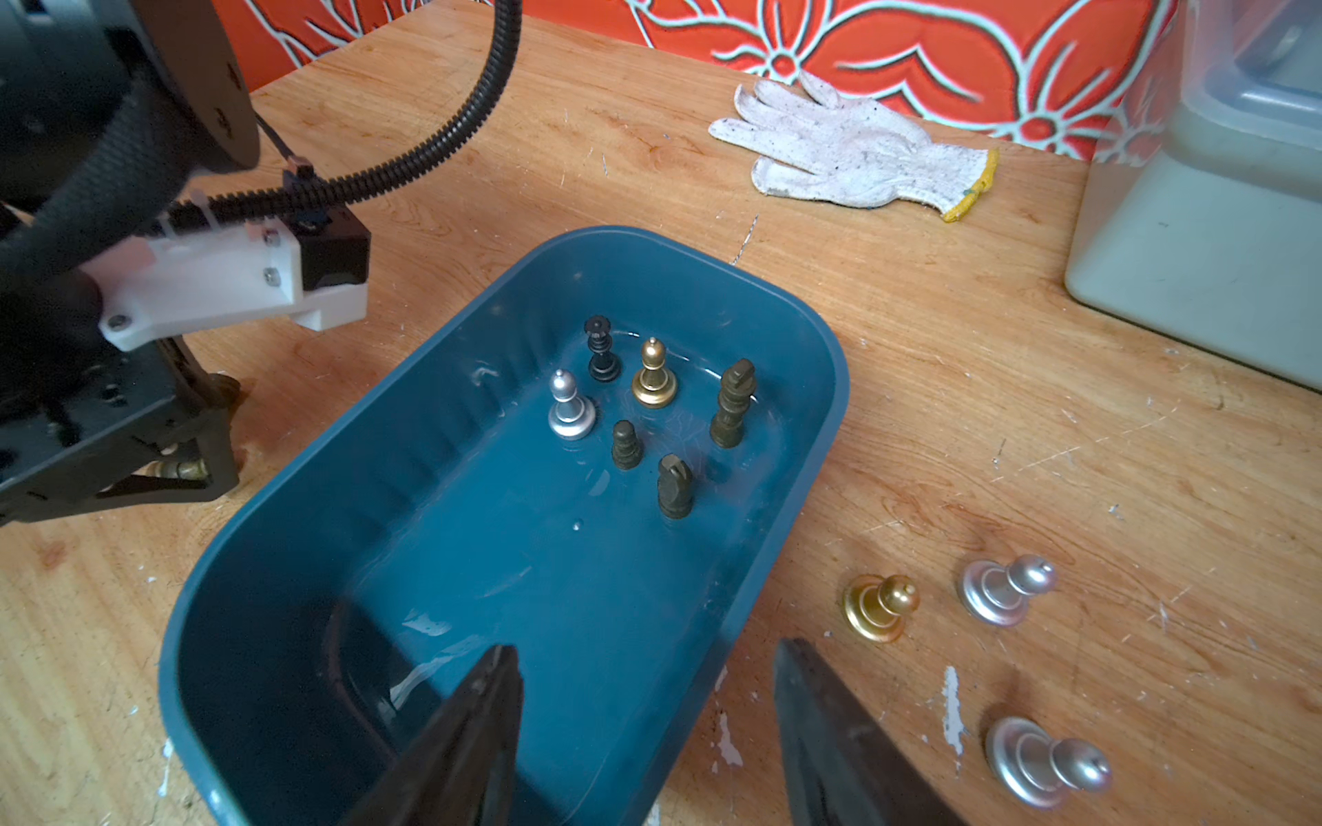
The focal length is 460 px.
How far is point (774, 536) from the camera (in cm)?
15.4
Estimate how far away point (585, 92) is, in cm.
46.5
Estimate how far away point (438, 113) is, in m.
0.455
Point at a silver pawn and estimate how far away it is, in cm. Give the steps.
Position in the image: (998, 589)
Endpoints: (1006, 567), (1012, 625)
Apparent size = sqrt((1012 - 1006)^2 + (625 - 567)^2) = 58 px
Actual size: about 2.5 cm
Depth = focal length * actual size / apparent size = 460 * 2.5 / 58 = 19.8 cm
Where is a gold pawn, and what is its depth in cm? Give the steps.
Position in the image: (654, 380)
Endpoints: (648, 407), (665, 348)
Apparent size = sqrt((665 - 648)^2 + (407 - 348)^2) = 61 px
Actual size: about 3.3 cm
Depth = focal length * actual size / apparent size = 460 * 3.3 / 61 = 24.9 cm
